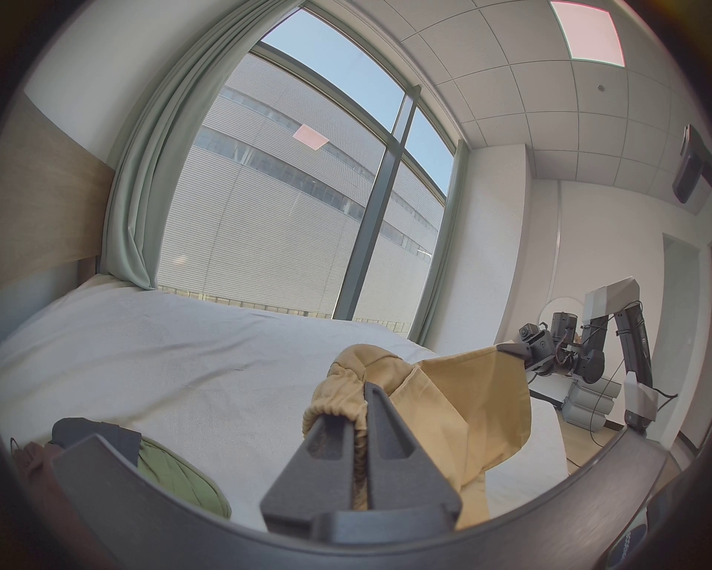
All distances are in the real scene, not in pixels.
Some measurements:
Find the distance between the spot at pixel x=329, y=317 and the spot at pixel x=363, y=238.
approx. 0.70 meters
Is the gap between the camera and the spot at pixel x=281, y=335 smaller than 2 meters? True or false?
true
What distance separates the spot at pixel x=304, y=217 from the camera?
approx. 1.25 meters
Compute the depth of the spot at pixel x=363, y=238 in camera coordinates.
approx. 1.53 meters
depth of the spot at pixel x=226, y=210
approx. 0.92 meters
